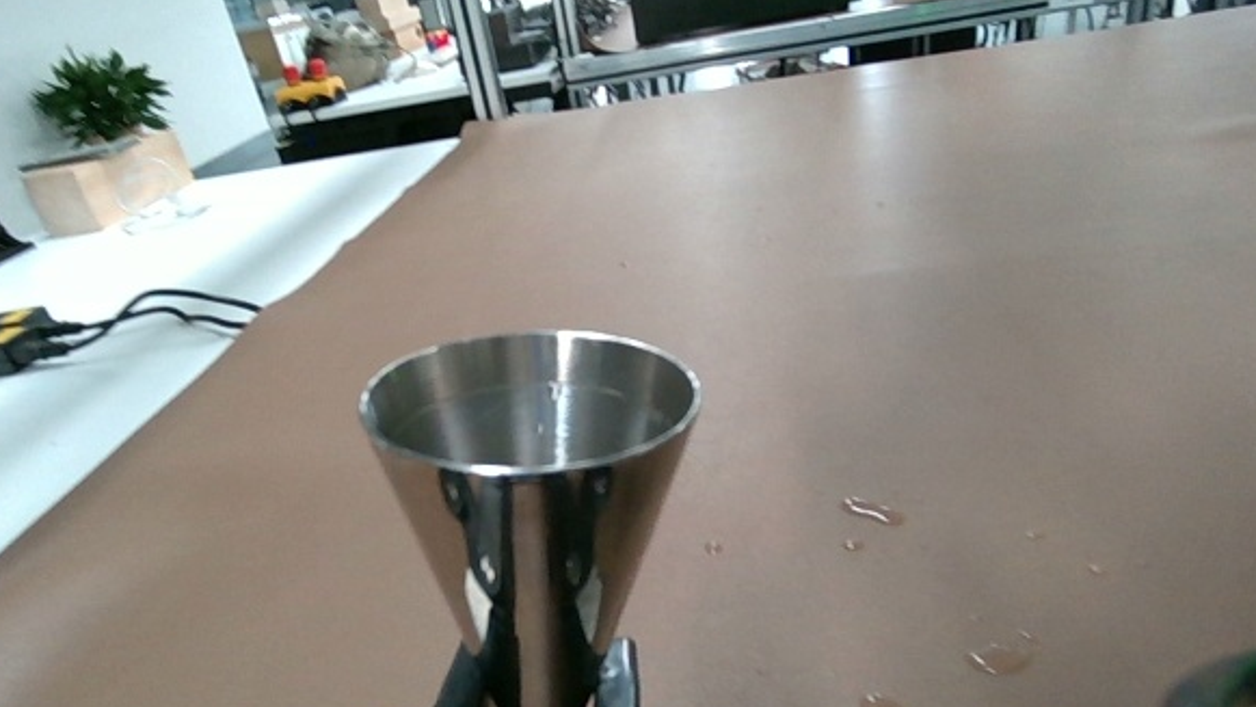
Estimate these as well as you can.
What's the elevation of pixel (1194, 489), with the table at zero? approximately 0.0 centimeters
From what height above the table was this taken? approximately 23.9 centimeters
